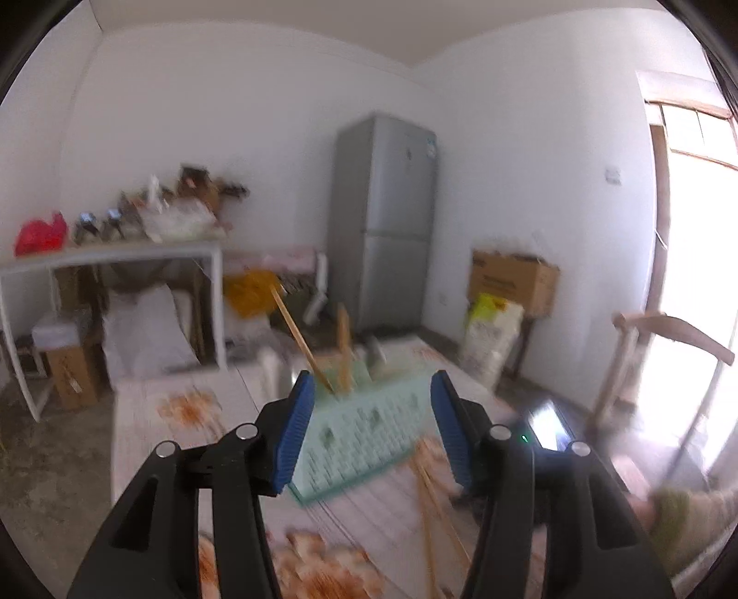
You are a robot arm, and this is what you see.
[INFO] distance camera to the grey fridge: 1.9 m
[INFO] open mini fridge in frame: nope
